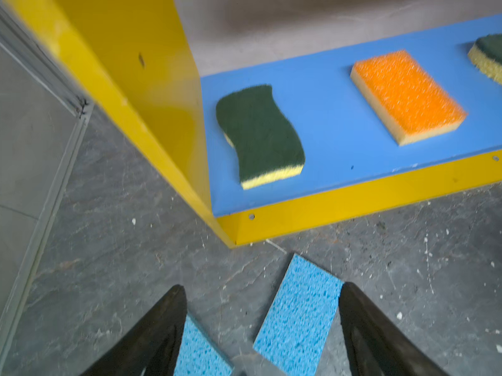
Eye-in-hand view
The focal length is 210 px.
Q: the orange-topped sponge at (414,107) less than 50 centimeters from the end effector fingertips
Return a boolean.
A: True
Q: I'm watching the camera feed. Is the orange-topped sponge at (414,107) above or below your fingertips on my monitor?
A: Above
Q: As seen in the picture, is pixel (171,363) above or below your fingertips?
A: Below
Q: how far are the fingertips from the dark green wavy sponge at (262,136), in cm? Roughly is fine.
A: 15
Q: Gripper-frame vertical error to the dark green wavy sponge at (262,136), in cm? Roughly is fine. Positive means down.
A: -3
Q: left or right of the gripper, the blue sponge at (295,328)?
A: right
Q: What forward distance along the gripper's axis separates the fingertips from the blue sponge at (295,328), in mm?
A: 99
